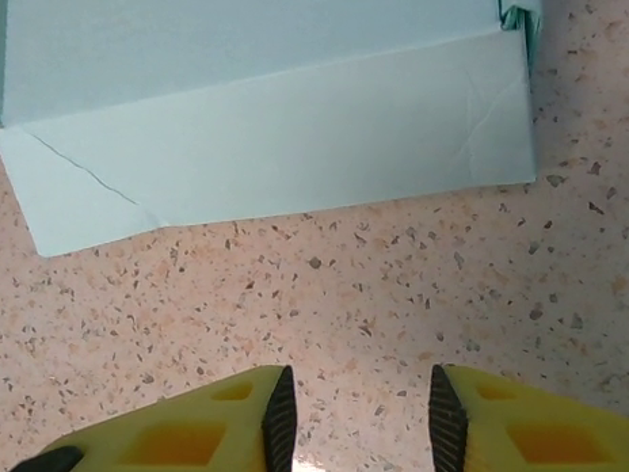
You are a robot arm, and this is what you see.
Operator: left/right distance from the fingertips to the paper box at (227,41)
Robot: From here, 3.4 centimetres left.
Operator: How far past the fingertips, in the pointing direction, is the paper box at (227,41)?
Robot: The paper box at (227,41) is 6.8 centimetres ahead.
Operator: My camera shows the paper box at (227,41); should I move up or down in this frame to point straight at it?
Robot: Looks like up.
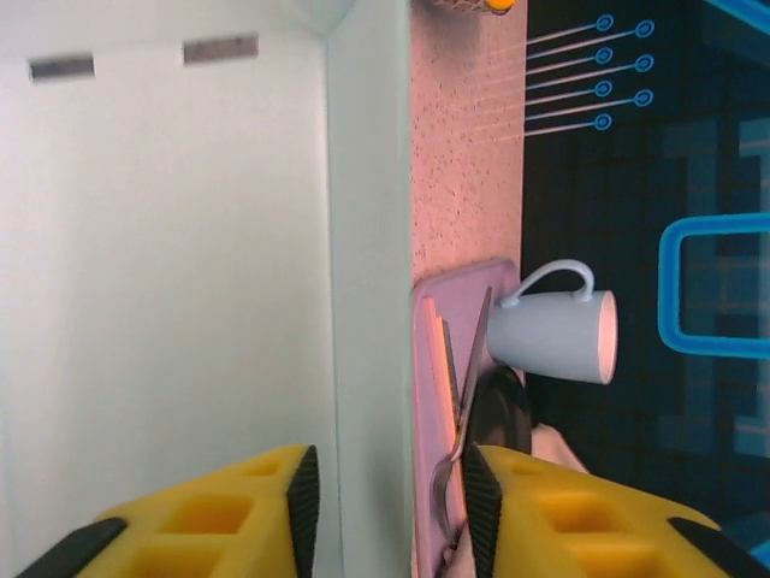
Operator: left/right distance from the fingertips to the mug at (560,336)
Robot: From here, 14.7 centimetres right.
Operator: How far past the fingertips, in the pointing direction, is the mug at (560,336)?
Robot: The mug at (560,336) is 28.0 centimetres ahead.
